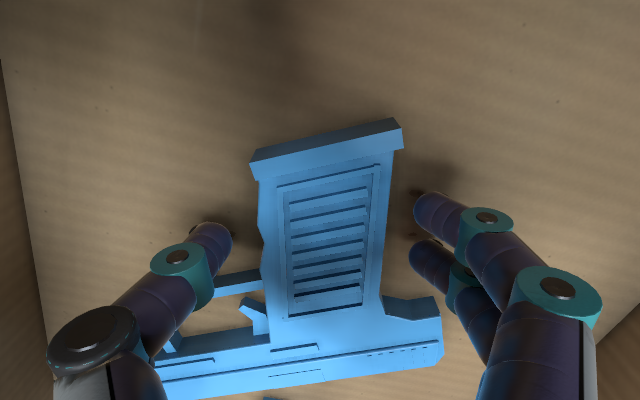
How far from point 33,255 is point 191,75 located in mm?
112

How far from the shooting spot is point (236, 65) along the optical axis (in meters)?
0.106

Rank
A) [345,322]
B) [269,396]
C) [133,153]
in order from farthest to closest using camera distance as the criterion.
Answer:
[269,396]
[345,322]
[133,153]

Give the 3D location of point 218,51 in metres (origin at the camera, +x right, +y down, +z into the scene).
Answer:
(-0.032, -0.047, 0.104)

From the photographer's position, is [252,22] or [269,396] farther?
[269,396]

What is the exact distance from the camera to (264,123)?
11.5 cm

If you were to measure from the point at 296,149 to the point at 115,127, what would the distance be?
0.066 metres

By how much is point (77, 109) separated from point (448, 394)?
227 mm

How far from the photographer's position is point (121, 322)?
0.244 ft

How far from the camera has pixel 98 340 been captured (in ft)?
0.229

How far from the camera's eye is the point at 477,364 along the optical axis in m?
0.177

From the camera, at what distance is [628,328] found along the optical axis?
6.17 inches

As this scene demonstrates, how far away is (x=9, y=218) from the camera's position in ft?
0.412

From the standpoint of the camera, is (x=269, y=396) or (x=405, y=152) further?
(x=269, y=396)

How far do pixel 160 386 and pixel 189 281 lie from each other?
3.0 cm

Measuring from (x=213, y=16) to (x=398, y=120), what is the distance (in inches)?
2.65

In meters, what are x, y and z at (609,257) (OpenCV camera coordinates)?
(0.125, 0.025, 0.142)

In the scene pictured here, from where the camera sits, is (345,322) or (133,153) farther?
(345,322)

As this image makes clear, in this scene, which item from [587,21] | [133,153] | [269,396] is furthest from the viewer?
[269,396]

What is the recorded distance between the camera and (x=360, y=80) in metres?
0.108

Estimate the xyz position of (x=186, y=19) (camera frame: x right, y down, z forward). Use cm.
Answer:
(-4.1, -5.5, 10.0)

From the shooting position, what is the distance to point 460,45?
103mm
